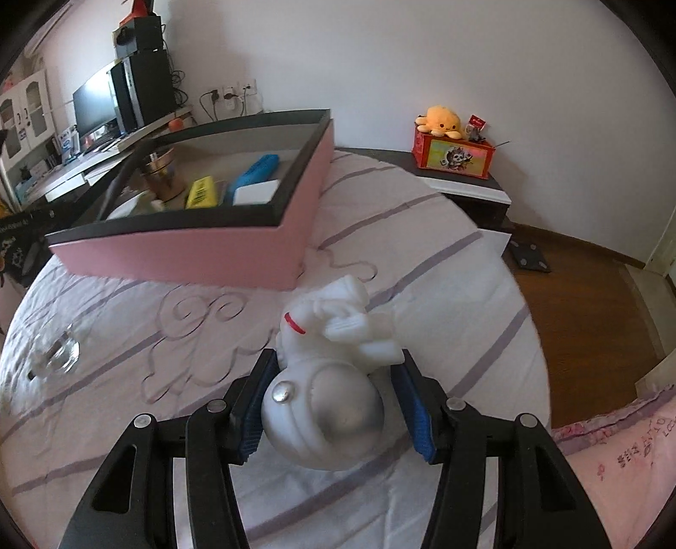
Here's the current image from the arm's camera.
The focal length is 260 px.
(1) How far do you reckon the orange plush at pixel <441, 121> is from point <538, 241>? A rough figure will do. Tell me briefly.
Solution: Estimated: 107 cm.
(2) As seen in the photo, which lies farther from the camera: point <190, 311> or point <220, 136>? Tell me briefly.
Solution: Point <220, 136>, it's more distant.
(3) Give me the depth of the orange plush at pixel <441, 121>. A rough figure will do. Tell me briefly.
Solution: Roughly 84 cm from the viewpoint.
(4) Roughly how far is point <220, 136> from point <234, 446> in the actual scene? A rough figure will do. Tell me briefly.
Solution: It comes to 36 cm.
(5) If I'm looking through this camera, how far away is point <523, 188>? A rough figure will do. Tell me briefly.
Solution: It's about 114 cm away.
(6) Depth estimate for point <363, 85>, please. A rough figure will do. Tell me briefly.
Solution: Estimated at 92 cm.
